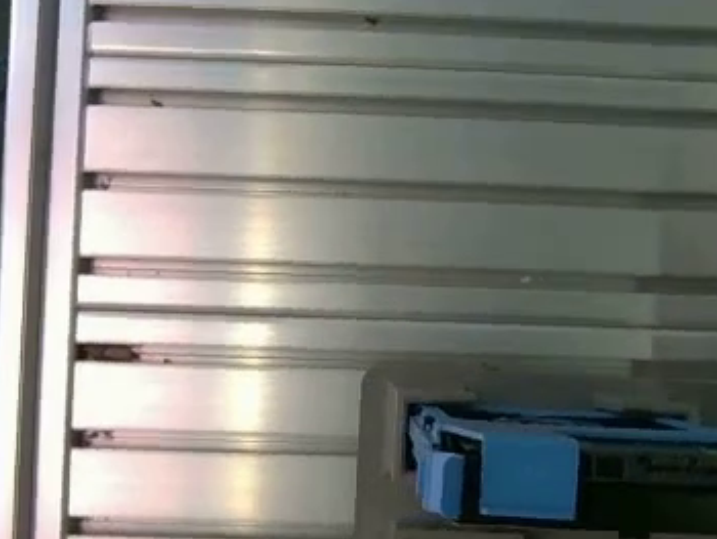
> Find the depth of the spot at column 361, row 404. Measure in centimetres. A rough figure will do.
37 centimetres
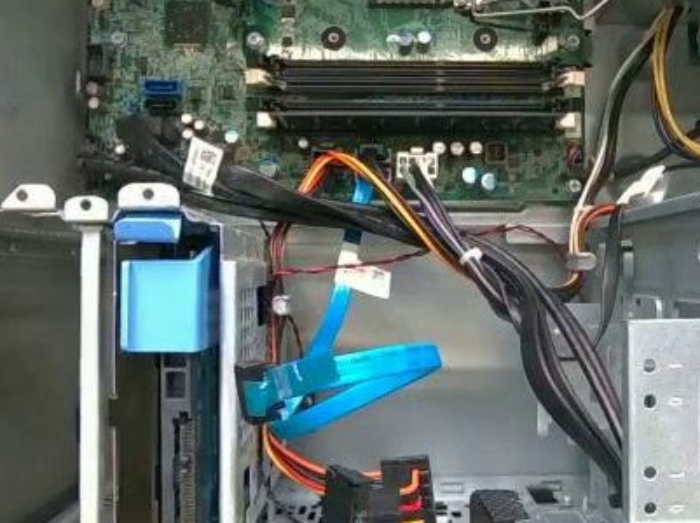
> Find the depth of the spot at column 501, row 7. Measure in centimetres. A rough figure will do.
34 centimetres
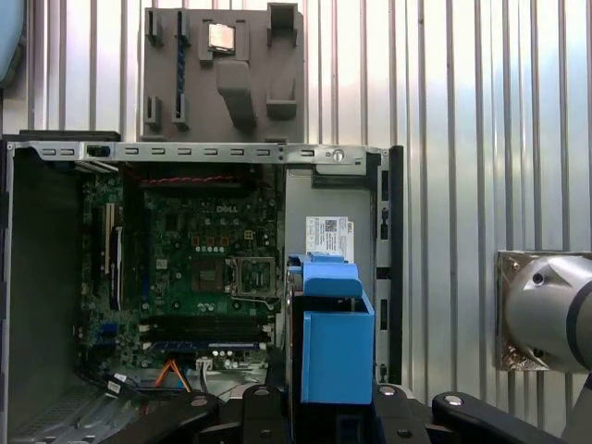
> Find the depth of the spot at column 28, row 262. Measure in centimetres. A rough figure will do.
35 centimetres
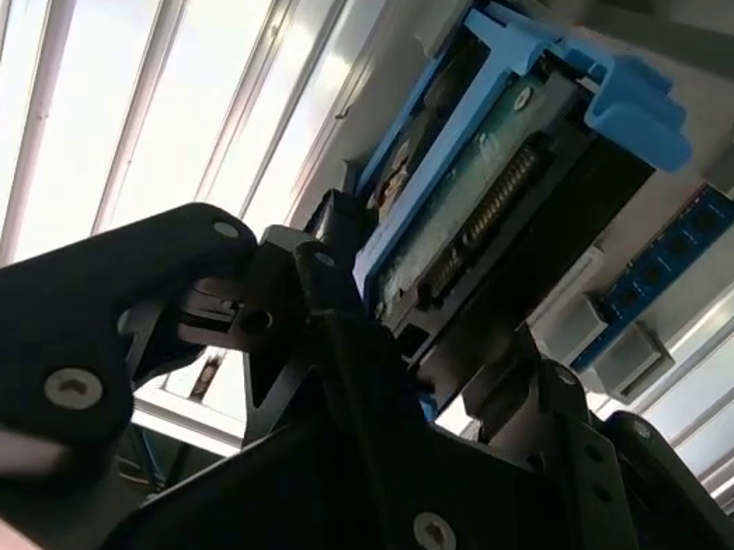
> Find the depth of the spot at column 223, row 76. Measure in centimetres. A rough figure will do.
24 centimetres
